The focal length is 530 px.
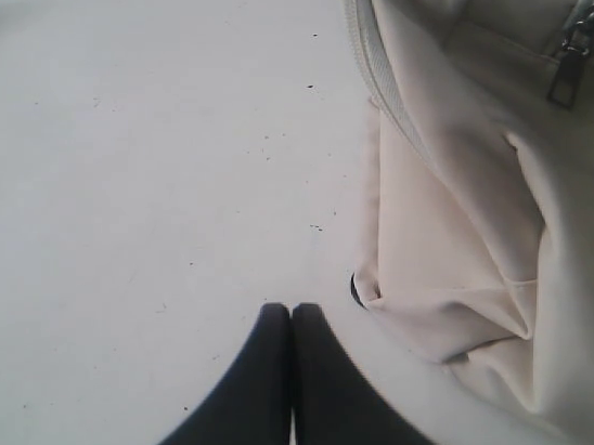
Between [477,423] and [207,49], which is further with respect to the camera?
[207,49]

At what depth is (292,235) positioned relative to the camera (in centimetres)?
30.2

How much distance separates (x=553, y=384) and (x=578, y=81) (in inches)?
3.91

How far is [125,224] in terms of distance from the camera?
32.5 cm

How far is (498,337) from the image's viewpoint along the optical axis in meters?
0.205

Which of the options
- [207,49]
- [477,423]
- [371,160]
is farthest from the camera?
[207,49]

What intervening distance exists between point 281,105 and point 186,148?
0.266 feet

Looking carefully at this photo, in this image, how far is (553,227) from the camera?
0.166 meters

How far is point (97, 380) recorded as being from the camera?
0.824 ft

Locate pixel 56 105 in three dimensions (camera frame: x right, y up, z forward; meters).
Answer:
(-0.202, 0.098, 0.442)

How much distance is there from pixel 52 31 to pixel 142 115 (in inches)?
9.14

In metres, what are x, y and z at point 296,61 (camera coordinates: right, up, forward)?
(0.000, 0.138, 0.452)

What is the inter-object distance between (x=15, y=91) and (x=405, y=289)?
1.341 feet

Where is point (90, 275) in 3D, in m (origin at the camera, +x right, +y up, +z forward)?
(-0.116, -0.030, 0.299)

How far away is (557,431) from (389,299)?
0.247 ft

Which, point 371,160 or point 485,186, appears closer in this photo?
point 485,186

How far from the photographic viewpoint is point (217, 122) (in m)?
0.396

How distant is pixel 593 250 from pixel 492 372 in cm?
6.0

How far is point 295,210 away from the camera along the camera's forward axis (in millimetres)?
317

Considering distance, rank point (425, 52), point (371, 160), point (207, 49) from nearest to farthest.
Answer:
point (425, 52), point (371, 160), point (207, 49)

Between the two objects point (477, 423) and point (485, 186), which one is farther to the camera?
point (477, 423)

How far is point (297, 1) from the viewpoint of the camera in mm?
546

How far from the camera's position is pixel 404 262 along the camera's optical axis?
23.6 centimetres
